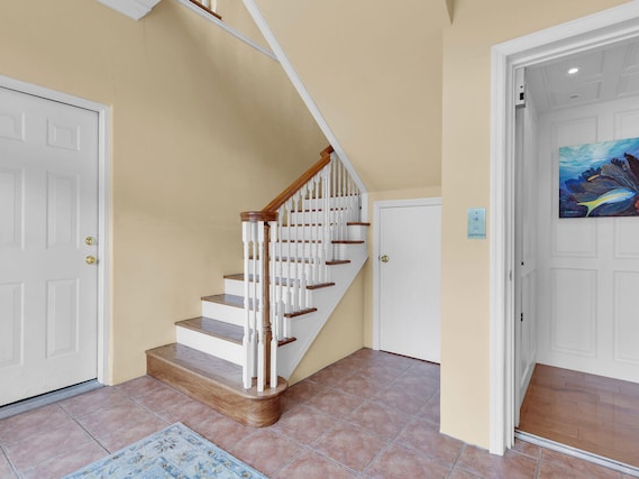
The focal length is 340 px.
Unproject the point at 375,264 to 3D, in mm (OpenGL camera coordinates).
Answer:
(564, -248, -3427)

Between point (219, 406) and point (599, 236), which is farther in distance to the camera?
point (599, 236)

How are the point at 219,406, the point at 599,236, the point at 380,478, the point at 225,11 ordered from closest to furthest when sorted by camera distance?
1. the point at 380,478
2. the point at 219,406
3. the point at 599,236
4. the point at 225,11

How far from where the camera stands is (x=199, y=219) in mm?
3050

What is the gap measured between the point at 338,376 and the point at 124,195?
2.17 meters

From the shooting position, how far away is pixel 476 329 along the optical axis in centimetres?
181

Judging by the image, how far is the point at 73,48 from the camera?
7.51 ft

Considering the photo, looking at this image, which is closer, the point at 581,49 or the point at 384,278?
the point at 581,49

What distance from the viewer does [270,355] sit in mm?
2128

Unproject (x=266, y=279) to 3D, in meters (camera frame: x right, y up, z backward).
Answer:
(-0.33, -0.25, -2.11)

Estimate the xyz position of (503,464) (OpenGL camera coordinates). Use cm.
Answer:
(90, -110, -167)

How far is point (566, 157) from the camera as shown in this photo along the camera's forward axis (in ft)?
9.63

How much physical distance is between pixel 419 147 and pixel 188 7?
7.57 feet

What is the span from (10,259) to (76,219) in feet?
1.45

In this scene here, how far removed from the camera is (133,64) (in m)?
2.59

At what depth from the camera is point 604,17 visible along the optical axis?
4.86ft

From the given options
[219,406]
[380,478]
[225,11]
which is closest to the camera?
[380,478]

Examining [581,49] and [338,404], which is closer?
[581,49]

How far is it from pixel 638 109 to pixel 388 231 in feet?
7.00

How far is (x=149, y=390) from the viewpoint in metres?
2.41

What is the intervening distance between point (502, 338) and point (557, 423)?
0.84m

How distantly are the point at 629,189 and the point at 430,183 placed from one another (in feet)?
4.87

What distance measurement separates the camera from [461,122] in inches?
72.6
